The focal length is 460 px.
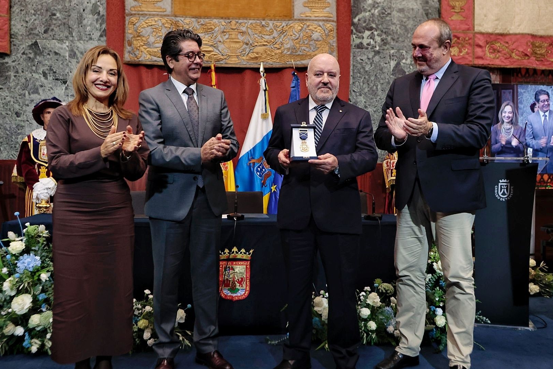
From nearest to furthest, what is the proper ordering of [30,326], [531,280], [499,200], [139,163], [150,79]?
[139,163], [30,326], [499,200], [531,280], [150,79]

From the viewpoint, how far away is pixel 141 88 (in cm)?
596

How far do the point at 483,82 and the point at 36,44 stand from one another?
5540mm

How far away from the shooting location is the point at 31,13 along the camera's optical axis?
593 centimetres

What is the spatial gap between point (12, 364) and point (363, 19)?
5.68 metres

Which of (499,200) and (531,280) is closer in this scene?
(499,200)

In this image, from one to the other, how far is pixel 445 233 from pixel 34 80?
549 cm

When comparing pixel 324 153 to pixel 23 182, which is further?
pixel 23 182

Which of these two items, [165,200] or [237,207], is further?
[237,207]

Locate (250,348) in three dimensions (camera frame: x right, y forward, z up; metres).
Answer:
(-0.18, 3.14, -1.12)

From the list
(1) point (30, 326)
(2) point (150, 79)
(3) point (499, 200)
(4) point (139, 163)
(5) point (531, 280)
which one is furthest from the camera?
(2) point (150, 79)

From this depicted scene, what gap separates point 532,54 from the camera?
21.3ft

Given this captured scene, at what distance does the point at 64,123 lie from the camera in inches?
93.6

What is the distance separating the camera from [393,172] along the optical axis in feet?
19.4

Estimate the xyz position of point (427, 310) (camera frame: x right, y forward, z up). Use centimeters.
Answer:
(107, 328, -90)

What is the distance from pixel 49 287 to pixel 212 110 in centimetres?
166

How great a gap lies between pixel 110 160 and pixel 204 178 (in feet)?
1.80

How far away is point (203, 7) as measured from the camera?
603 cm

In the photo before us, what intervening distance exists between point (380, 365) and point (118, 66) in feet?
7.44

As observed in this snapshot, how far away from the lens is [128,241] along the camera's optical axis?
8.23 ft

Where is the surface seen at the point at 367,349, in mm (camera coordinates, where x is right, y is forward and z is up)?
(618, 3149, -1122)

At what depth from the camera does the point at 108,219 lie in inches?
95.6

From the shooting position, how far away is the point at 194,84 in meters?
2.85
